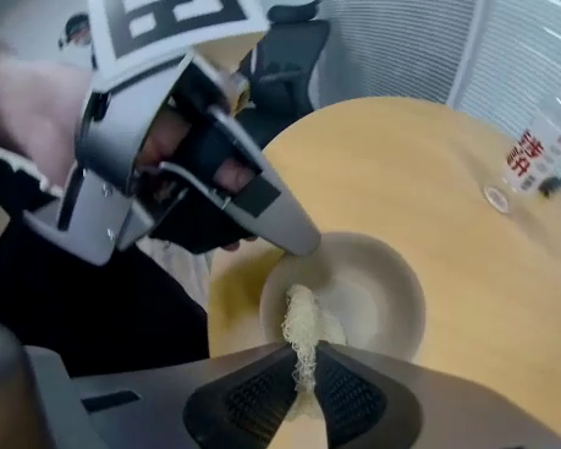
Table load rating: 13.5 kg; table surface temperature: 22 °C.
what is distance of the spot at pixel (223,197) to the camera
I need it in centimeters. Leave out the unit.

9.1

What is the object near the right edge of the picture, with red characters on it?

It is a clear container, like a bottle or jar, with red characters on it.

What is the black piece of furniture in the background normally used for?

It is a chair, which is normally used for sitting on.

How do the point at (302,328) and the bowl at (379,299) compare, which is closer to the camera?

point at (302,328)

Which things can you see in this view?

I can see a round table, a pale bowl, a stringy off-white item held in gripper jaws, a clear container with red characters, a black chair, and a person's hand holding another gripper device.

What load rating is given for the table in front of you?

13.5 kg

